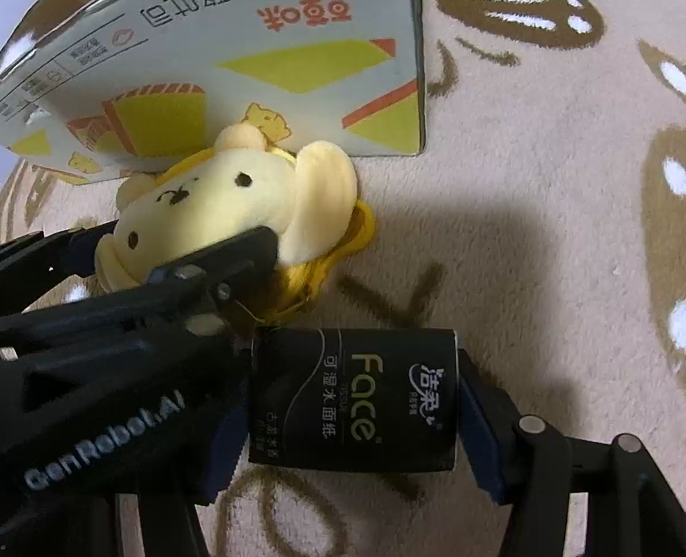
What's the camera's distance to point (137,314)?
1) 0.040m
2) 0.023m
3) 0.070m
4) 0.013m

3

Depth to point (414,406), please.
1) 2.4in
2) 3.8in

2

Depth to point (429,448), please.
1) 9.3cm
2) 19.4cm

1

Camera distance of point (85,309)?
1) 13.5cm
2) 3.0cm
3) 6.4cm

3

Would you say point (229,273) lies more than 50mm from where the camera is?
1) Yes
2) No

1

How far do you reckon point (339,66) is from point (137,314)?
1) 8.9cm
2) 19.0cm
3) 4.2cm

1

